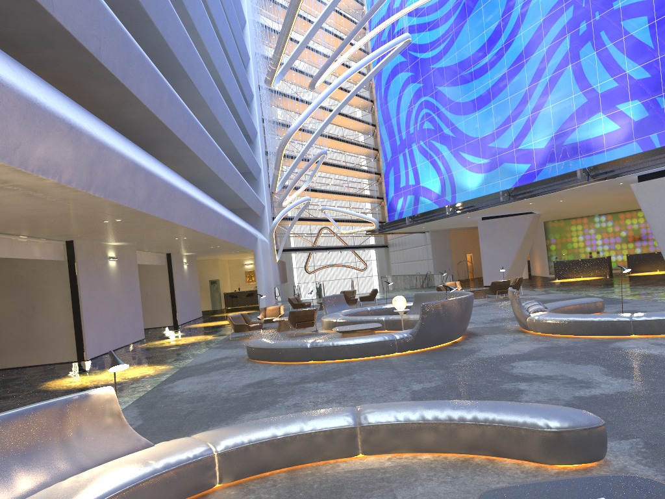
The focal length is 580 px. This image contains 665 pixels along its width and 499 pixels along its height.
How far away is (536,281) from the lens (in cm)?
3395

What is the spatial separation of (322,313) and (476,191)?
1191cm

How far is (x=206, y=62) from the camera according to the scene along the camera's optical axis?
25947mm

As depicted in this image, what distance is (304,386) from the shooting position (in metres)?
9.38

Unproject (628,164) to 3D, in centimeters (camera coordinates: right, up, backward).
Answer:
(1017, 361, -1979)

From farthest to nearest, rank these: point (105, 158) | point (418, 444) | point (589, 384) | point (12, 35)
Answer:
point (12, 35) → point (105, 158) → point (589, 384) → point (418, 444)

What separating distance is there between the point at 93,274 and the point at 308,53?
134 feet

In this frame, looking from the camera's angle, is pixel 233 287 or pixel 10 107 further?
pixel 233 287

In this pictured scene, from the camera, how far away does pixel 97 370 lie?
14.0 m

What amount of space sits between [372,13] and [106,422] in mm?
20284

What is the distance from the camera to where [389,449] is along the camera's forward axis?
5434 millimetres

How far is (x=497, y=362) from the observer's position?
9783mm

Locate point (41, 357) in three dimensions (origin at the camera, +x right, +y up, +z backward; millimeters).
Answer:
(-8219, -2502, -16278)

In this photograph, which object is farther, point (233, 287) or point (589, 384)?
point (233, 287)

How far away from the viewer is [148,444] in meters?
5.23

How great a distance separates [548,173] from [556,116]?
8.06ft

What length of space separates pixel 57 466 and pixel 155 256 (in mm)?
21816

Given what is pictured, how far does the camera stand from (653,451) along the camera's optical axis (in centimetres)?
496

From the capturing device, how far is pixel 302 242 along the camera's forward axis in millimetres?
48230

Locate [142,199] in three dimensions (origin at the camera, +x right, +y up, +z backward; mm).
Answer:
(-3877, 1429, -11748)

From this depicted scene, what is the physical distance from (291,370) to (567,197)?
20.8 m

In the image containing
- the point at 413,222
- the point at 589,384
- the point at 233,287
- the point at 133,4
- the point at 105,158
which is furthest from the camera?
the point at 233,287

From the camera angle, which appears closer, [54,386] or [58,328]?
[54,386]
